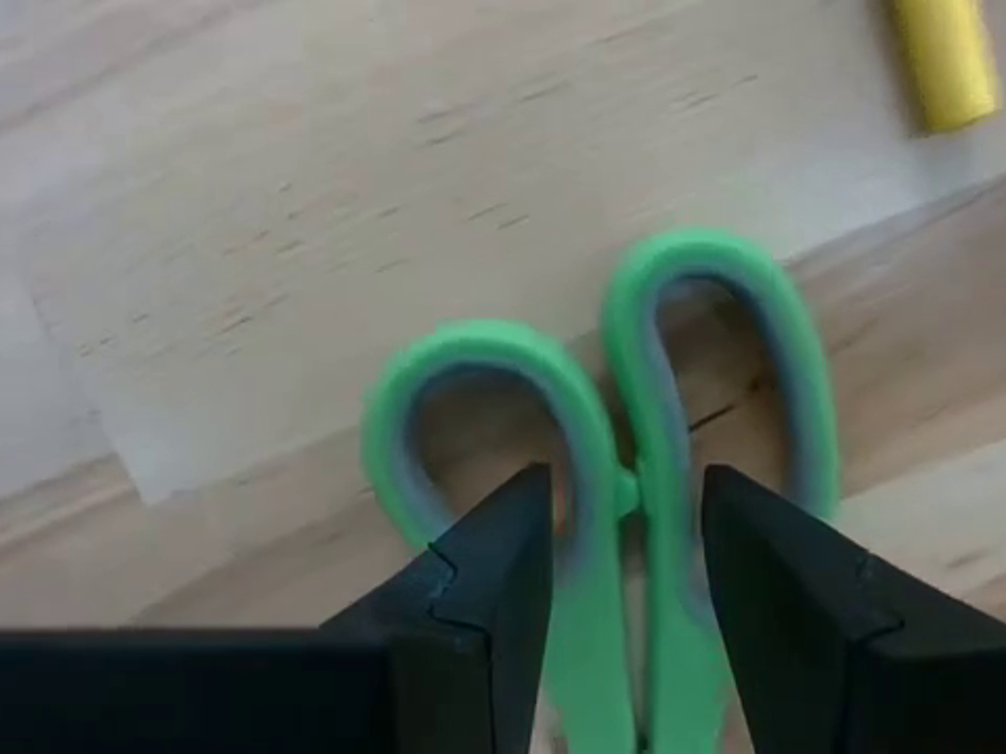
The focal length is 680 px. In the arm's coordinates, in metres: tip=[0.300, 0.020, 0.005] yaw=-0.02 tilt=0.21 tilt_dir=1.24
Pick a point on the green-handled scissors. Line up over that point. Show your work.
Green-handled scissors: pixel (613, 453)
Going straight down, the gripper lands at: (634, 496)
Offset right in the picture ≈ -0.003 m
Offset up in the picture ≈ 0.008 m
Picture right, in the arm's axes = (cos(yaw), sin(yaw)) = (cos(-0.02), sin(-0.02)) = (1.000, -0.020)
Picture up, in the arm's axes = (-sin(yaw), cos(yaw)) = (0.020, 1.000)
Move = offset right × picture right + offset up × picture up = -0.003 × (1.000, -0.020) + 0.008 × (0.020, 1.000) = (-0.003, 0.008) m
Target = tip + move = (0.300, 0.020) + (-0.003, 0.008) = (0.297, 0.028) m
Distance to move = √((-0.003)² + 0.008²) = 0.009 m
Lined up before moving (within 0.02 m)? 0.009 < 0.02, so yes
